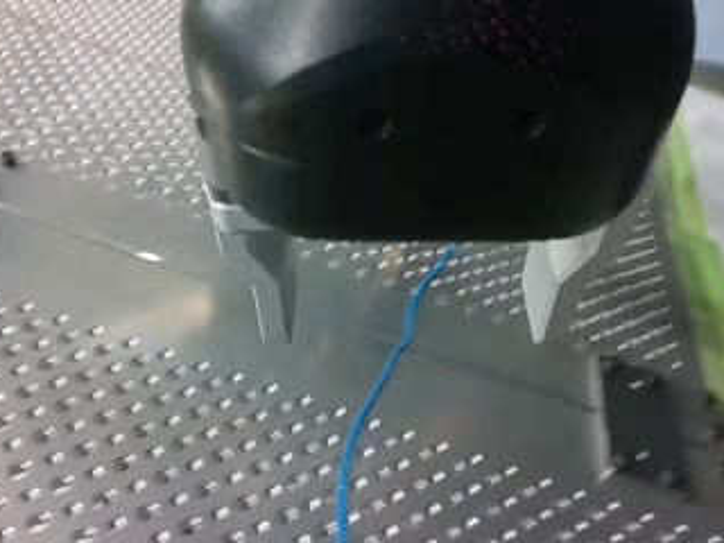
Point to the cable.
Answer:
(363, 412)

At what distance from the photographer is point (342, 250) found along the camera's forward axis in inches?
19.21

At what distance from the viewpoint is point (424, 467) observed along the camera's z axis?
0.37 meters

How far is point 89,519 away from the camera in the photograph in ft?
0.98

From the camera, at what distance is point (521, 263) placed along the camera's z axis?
534 mm

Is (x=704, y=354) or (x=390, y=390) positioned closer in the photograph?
(x=390, y=390)

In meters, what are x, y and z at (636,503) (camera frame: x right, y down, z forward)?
(0.155, 0.131, 0.385)

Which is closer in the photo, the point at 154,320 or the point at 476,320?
the point at 154,320

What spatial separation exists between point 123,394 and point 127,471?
0.149 ft

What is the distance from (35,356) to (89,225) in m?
0.11

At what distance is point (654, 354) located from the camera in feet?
1.61

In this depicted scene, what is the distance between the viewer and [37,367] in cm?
35.2

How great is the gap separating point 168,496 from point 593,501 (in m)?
0.23

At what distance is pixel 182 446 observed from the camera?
33.8 cm

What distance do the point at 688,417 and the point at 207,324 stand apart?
0.32 metres

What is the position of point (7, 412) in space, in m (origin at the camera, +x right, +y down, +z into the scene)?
(-0.169, 0.068, 0.328)

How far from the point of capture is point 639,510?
1.253ft
